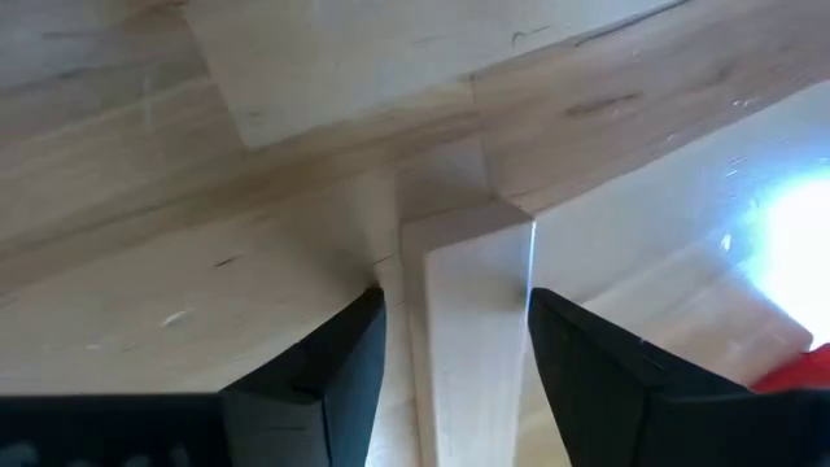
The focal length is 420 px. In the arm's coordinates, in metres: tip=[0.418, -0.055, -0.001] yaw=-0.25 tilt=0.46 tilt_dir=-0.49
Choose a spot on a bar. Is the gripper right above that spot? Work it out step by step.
Bar: pixel (474, 323)
Where the gripper would land: (462, 306)
Offset right in the picture ≈ -0.001 m
Offset up in the picture ≈ 0.001 m
Picture right, in the arm's axes = (cos(yaw), sin(yaw)) = (cos(-0.25), sin(-0.25)) = (0.969, -0.247)
Picture up, in the arm's axes = (-sin(yaw), cos(yaw)) = (0.247, 0.969)
Move = offset right × picture right + offset up × picture up = -0.001 × (0.969, -0.247) + 0.001 × (0.247, 0.969) = (-0.001, 0.001) m
Goal = tip + move = (0.418, -0.055) + (-0.001, 0.001) = (0.417, -0.054) m
Length of the move = √((-0.001)² + 0.001²) = 0.001 m
Lined up (within 0.02 m)? 0.001 < 0.02, so yes
